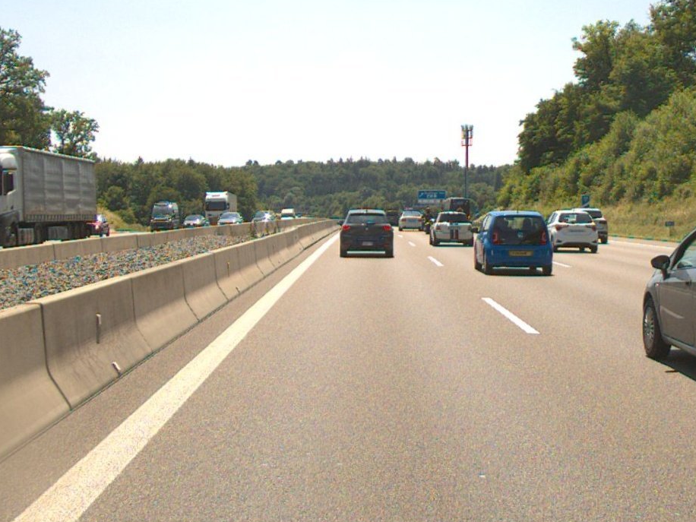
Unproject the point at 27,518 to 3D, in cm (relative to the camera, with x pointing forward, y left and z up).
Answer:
(603, 154, -118)

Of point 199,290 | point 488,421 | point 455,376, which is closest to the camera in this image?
point 488,421

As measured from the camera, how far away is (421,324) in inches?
629

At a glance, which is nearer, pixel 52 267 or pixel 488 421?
pixel 488 421

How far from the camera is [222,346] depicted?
13.4m

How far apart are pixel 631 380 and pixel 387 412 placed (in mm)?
2832

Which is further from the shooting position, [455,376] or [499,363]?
[499,363]

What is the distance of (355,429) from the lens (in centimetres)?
851

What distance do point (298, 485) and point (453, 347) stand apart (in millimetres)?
6710

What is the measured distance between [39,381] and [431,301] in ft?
38.3

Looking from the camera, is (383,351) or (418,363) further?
(383,351)

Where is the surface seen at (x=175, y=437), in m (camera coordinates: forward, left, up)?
(8.13, 1.12, -1.09)

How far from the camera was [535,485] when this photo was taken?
6.79m

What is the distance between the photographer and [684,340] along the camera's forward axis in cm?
1162

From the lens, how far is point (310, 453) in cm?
774

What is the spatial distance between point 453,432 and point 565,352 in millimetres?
4765

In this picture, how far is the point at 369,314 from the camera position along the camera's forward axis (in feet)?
57.8

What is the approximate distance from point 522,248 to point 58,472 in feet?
69.4

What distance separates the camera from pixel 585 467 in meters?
7.27

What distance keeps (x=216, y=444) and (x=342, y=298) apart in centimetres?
1247

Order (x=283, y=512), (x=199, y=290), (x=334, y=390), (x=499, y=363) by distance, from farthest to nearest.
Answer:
(x=199, y=290) > (x=499, y=363) > (x=334, y=390) > (x=283, y=512)

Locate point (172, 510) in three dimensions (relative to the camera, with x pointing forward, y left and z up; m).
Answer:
(6.26, 0.88, -1.19)

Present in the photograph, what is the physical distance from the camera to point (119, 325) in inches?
463
